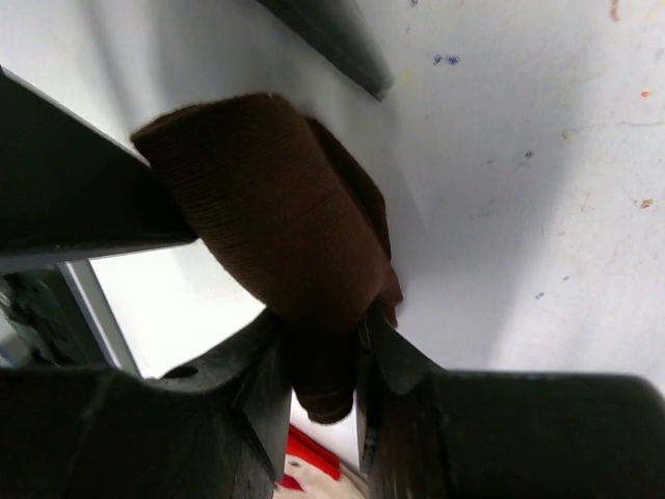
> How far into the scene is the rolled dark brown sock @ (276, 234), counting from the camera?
10 centimeters.
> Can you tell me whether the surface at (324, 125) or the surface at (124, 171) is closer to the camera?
The surface at (124, 171).
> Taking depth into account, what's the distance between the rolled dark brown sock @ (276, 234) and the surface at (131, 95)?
10 centimeters.
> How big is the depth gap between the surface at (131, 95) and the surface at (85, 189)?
6 centimeters.
